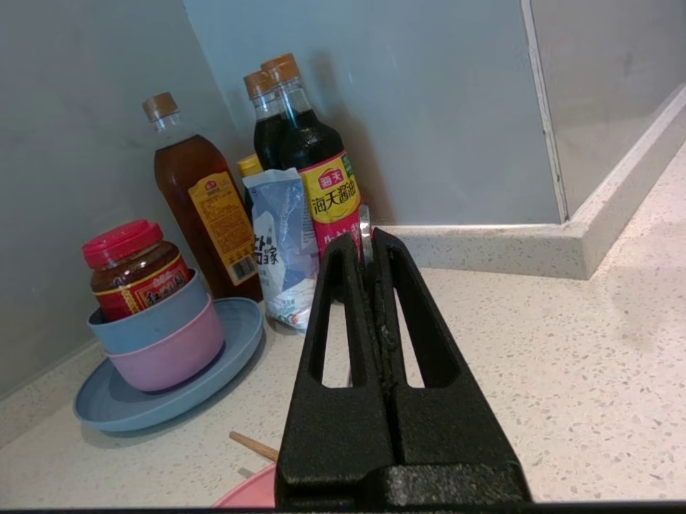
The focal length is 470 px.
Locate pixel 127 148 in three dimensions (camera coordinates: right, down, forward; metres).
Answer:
(-0.269, -0.134, 0.568)

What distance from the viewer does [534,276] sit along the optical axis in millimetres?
421

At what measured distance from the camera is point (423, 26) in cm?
39.5

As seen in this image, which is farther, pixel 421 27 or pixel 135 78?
pixel 135 78

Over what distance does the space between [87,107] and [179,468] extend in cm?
42.5

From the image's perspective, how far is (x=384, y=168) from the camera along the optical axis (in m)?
0.50

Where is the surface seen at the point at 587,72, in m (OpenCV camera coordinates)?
(0.215, -0.163, 0.414)

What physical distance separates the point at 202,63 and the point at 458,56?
1.262 feet

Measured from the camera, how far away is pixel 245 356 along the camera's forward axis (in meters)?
0.43

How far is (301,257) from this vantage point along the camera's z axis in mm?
465

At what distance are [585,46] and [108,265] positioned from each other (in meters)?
0.47

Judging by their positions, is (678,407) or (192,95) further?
(192,95)

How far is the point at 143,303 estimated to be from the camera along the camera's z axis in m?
0.41

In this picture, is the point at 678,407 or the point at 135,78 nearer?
the point at 678,407

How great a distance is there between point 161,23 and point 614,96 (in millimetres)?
534

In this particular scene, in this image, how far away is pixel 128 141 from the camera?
56.8 cm

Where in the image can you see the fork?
[364, 221]

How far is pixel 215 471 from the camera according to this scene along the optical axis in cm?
33.0
